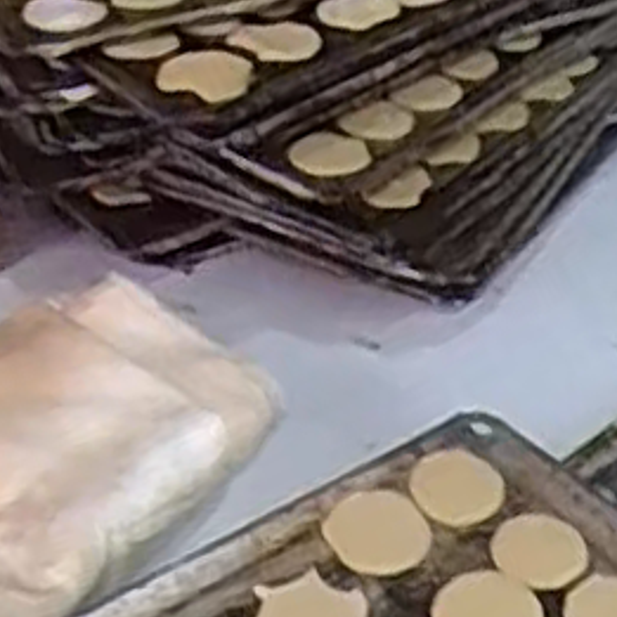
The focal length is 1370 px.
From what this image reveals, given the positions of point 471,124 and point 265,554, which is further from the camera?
point 471,124

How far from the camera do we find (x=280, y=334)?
594mm

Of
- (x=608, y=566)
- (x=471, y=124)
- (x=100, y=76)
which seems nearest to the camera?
(x=608, y=566)

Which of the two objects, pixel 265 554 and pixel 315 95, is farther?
pixel 315 95

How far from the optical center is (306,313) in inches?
23.60

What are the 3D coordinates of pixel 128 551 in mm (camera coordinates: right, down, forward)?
(-59, 80, 461)

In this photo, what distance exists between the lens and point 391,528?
44.8 centimetres

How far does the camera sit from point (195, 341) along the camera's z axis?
0.552 m

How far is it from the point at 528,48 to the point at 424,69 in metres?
0.069

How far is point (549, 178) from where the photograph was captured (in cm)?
60.9

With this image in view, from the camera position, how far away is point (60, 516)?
0.476 meters

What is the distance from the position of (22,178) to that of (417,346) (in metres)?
0.179

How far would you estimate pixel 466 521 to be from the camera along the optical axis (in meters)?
0.453

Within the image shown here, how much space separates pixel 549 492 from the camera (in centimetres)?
45.8

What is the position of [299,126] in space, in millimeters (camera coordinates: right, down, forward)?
(-3, -70, 533)

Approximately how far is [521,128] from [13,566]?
289 millimetres

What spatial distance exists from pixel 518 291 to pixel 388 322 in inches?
2.59

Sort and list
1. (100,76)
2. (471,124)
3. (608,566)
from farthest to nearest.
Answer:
1. (471,124)
2. (100,76)
3. (608,566)

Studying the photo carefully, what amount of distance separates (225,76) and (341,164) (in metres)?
0.055

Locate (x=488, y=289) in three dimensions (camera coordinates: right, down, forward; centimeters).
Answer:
(8.1, -0.9, 61.4)

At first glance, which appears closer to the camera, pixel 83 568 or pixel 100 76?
pixel 83 568

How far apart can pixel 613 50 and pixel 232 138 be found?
23.4 centimetres

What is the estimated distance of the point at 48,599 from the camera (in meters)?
0.438
